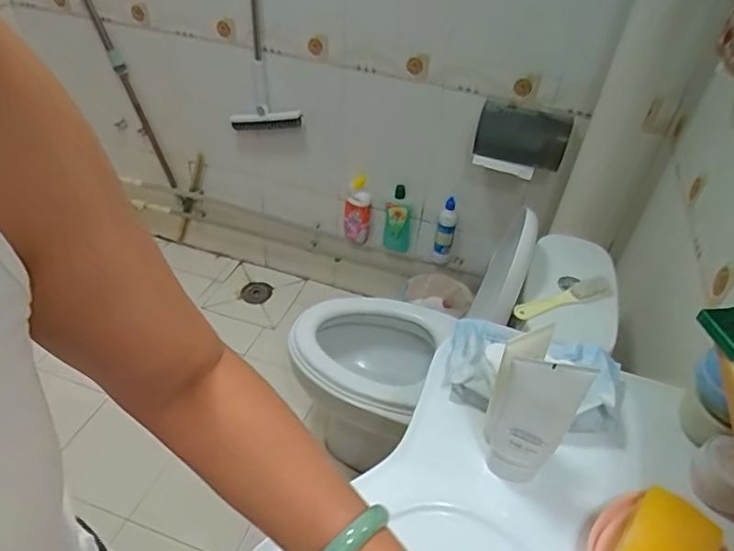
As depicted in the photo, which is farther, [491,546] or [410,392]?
[410,392]

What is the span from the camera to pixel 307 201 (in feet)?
5.77

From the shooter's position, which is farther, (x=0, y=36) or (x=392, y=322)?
(x=392, y=322)

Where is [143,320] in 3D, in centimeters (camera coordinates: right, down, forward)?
(-12.3, 2.4, 28.4)

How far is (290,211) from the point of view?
71.43 inches

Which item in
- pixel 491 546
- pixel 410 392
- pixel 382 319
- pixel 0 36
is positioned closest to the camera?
pixel 0 36

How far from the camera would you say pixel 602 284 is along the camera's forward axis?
3.223 ft

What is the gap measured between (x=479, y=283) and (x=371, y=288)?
387mm

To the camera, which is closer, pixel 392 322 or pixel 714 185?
pixel 714 185

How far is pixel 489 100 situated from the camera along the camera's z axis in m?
1.33

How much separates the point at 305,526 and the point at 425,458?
11.27 inches

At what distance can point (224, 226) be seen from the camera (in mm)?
1953

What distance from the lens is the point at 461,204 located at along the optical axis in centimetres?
150.0

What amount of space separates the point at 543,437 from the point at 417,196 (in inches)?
44.63

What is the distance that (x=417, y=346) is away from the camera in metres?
1.38

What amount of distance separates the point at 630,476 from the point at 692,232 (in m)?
0.64

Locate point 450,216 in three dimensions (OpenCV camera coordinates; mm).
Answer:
(251, -179, 1561)

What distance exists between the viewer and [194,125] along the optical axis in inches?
68.34

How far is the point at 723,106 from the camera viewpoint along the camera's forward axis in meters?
0.92

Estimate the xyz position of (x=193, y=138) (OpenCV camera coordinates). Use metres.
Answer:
(-0.595, -0.470, 1.769)

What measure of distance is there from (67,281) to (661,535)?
0.52 metres

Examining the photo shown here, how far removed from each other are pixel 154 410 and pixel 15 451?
167mm

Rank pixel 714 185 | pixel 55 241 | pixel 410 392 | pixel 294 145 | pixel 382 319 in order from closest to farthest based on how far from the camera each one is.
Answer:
pixel 55 241 < pixel 714 185 < pixel 410 392 < pixel 382 319 < pixel 294 145
